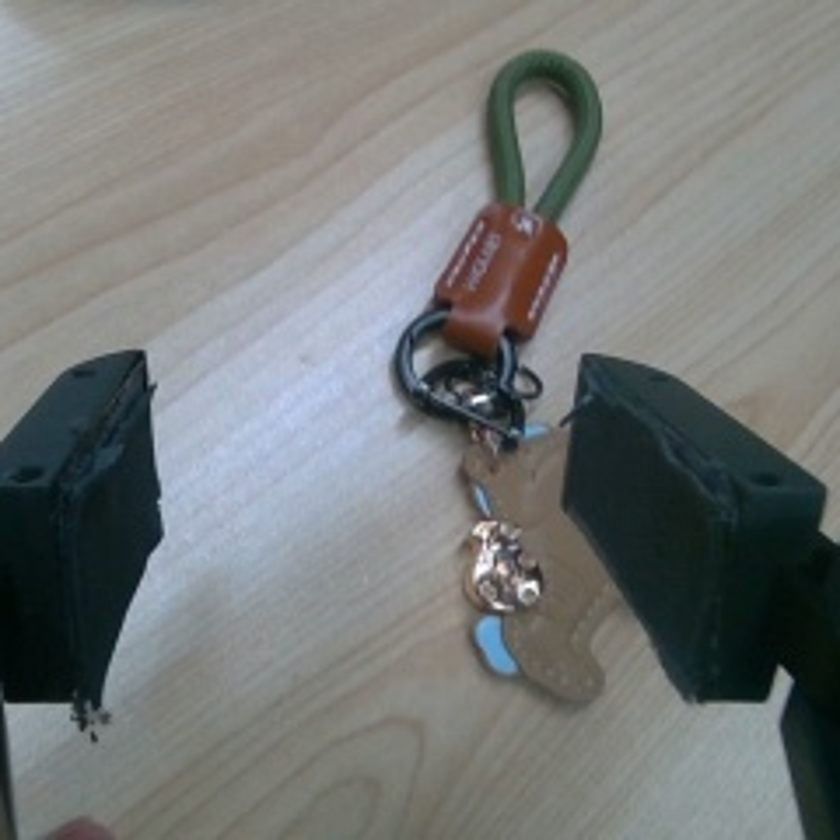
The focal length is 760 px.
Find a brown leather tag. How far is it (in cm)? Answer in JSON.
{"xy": [498, 281], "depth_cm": 17.9}
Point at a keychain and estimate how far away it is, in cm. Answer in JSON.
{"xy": [540, 586], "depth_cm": 16.1}
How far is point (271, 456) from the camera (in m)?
0.168
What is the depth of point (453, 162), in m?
0.208
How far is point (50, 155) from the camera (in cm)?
19.3
